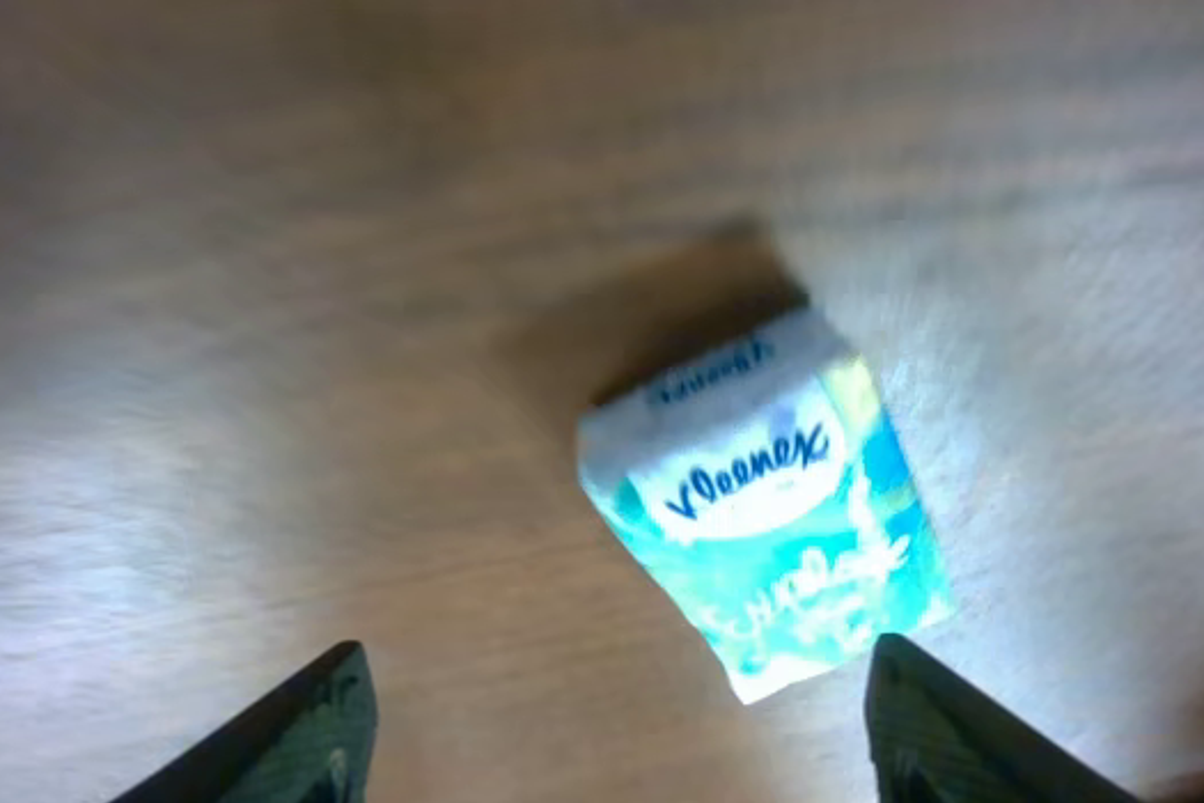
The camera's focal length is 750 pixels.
Prompt: Does the teal-and-white Kleenex tissue pack near x=744, y=471 fit in 70 millimetres of space side to side? Write 1 for yes and 0 for no.
Response: 1

